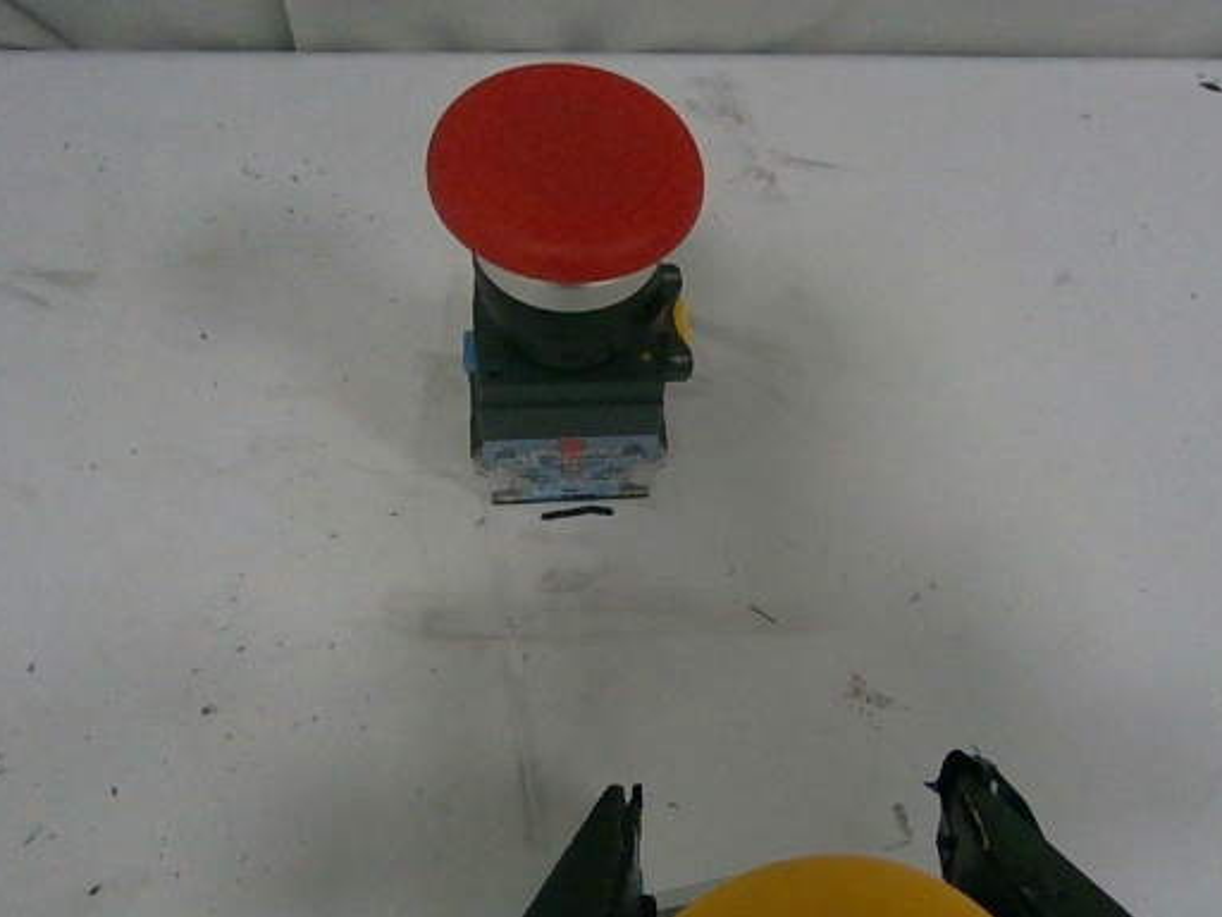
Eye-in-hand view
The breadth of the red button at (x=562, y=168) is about 1.5 inches.
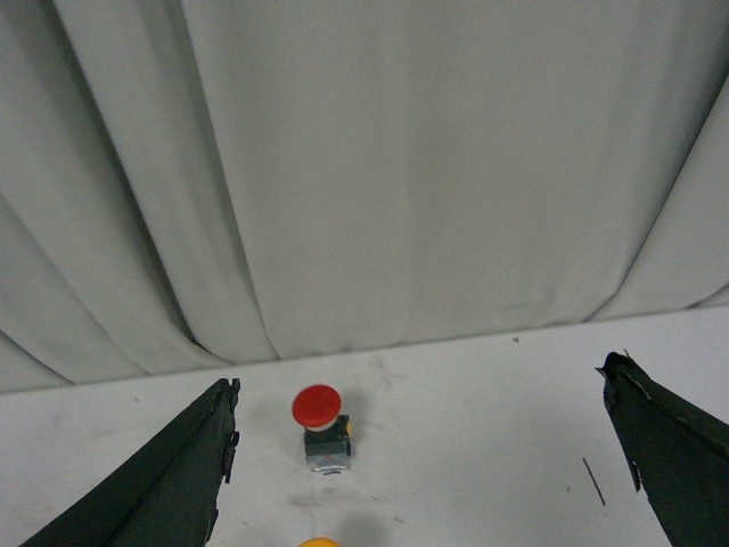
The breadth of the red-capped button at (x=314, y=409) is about 1.4 inches.
